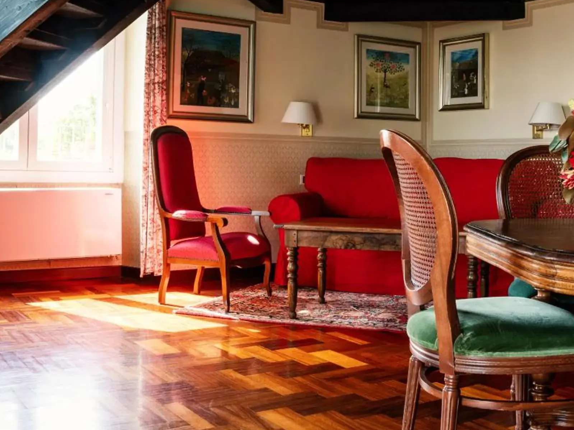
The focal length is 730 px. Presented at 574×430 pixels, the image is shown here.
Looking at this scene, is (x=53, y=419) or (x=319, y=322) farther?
(x=319, y=322)

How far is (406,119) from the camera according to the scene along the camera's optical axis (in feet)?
22.2

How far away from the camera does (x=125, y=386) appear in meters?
3.08

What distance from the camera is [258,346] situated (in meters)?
3.75

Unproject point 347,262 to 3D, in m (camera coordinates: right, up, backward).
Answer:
(0.45, -0.34, -5.30)

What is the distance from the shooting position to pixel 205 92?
593 centimetres

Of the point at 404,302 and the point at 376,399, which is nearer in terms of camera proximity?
the point at 376,399

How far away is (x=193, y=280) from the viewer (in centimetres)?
592

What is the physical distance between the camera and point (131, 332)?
13.5 feet

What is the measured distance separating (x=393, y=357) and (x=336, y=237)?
995mm

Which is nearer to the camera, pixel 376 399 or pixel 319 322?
pixel 376 399

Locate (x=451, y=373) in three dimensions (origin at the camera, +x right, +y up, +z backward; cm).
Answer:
(43, -41, -188)

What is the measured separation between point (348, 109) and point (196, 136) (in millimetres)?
1465

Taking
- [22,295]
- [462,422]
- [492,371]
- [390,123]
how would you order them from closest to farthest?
[492,371]
[462,422]
[22,295]
[390,123]

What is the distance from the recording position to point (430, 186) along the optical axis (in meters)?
1.80

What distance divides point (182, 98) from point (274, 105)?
2.72 ft

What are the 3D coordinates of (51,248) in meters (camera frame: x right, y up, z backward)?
(-1.74, -0.24, -5.66)

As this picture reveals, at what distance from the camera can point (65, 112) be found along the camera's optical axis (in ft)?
19.3

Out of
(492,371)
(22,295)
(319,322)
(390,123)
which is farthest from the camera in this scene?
(390,123)

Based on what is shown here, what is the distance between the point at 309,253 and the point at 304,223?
128 centimetres

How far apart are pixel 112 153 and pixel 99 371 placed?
9.91ft

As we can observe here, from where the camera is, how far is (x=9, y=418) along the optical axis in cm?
272

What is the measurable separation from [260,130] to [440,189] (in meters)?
4.51
